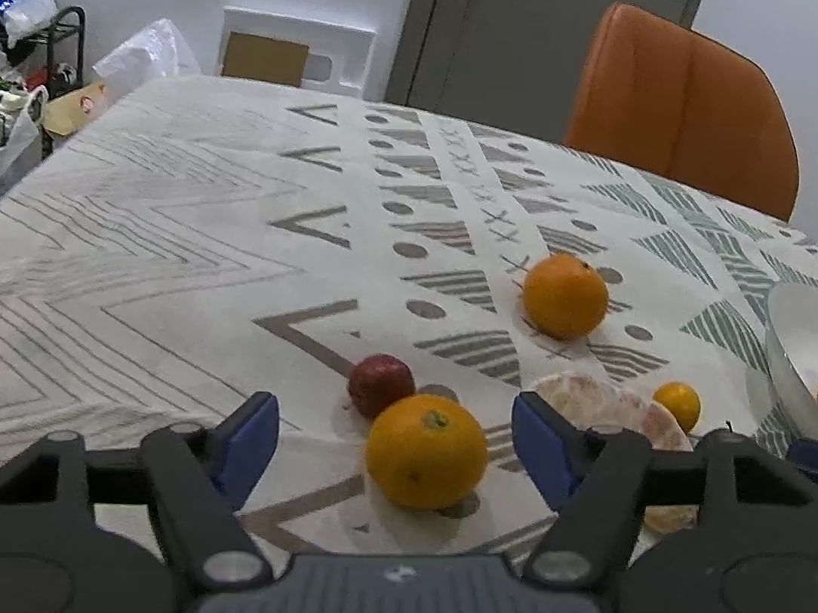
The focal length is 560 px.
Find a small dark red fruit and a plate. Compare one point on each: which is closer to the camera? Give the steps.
Small dark red fruit: at (381, 384), depth: about 19.6 cm
Plate: at (817, 342), depth: about 31.4 cm
Comparison: 19.6 < 31.4
Closer to the camera: small dark red fruit
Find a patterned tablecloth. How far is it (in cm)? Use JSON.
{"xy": [139, 256], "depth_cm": 23.6}
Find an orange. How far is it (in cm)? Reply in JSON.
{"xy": [427, 450], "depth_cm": 16.4}
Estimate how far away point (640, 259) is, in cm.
34.8
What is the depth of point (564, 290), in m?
0.260
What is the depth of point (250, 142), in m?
0.359
